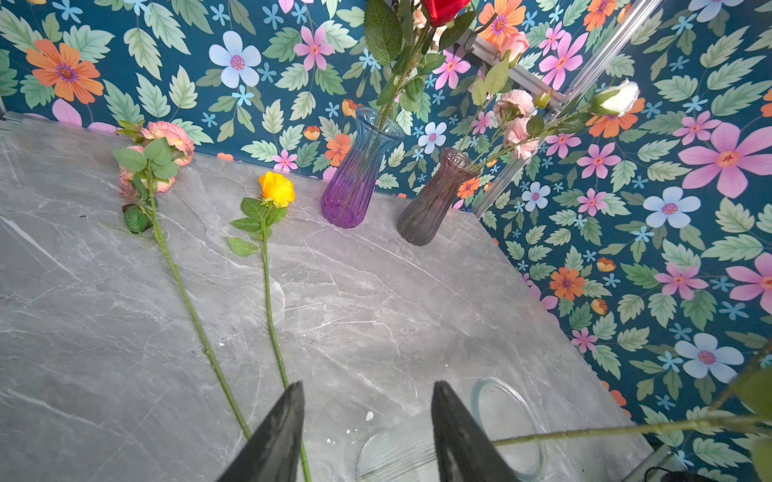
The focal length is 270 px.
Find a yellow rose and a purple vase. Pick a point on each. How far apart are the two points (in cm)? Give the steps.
Yellow rose: pixel (277, 186), depth: about 53.2 cm
Purple vase: pixel (350, 189), depth: about 55.4 cm
Offset in the image plane: about 14.1 cm
Depth offset = 55.4 - 53.2 = 2.2 cm
Total distance = sqrt(offset in the image plane^2 + depth offset^2) = sqrt(14.1^2 + 2.2^2) = 14.3 cm
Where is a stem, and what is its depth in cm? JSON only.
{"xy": [263, 243], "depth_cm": 47.8}
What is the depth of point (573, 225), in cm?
77.4
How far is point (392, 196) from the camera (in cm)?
81.1
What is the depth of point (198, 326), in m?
0.344
